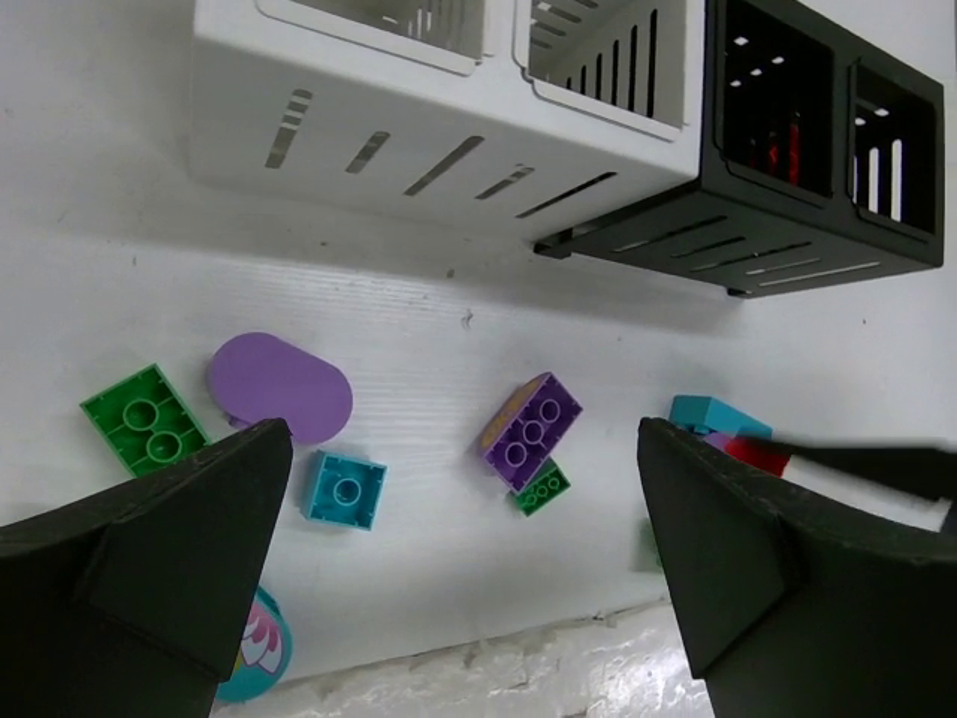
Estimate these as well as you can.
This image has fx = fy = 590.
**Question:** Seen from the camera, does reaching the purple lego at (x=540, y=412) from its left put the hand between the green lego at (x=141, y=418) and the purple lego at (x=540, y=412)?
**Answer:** Yes

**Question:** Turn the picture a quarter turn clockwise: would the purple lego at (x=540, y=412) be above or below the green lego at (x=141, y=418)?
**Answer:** Below

